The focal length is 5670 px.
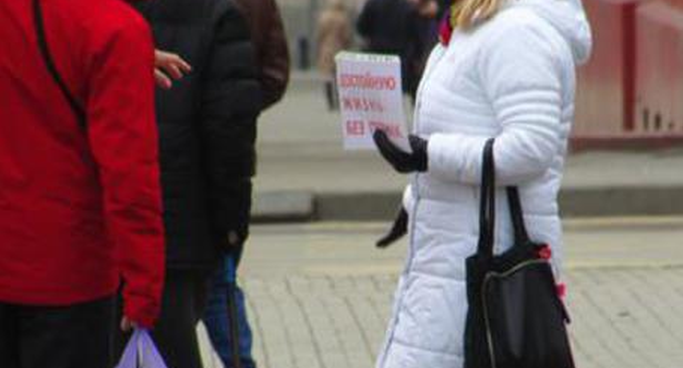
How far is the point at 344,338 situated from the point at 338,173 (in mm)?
17184

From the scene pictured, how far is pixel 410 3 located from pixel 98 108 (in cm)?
4970

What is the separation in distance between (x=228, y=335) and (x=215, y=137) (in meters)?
3.07

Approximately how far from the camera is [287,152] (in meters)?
49.2

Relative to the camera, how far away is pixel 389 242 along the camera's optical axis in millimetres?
13408

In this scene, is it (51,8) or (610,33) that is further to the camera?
(610,33)

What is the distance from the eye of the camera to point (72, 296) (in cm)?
1197

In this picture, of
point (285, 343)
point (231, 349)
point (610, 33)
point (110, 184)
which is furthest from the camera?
point (610, 33)

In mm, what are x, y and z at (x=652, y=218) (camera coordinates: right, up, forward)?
(1788, -199, 32640)

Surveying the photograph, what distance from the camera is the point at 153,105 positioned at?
1253 centimetres

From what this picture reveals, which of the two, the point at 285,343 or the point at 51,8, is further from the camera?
the point at 285,343

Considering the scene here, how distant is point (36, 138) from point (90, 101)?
0.21m

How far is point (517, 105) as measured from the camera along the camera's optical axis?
12237mm

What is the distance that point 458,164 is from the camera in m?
12.3

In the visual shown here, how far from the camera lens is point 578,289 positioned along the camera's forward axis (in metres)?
24.1

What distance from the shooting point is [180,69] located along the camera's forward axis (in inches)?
523

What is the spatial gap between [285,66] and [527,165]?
5667 mm

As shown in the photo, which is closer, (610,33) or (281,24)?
(281,24)

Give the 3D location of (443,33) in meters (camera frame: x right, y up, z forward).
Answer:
(0.23, 0.34, 12.74)

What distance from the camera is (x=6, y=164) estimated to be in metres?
11.9

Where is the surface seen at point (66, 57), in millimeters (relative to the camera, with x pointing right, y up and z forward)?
(-571, 262, 11777)

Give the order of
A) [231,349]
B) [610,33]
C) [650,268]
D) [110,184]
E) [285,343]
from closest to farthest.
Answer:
[110,184]
[231,349]
[285,343]
[650,268]
[610,33]

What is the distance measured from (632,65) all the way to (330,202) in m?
21.1
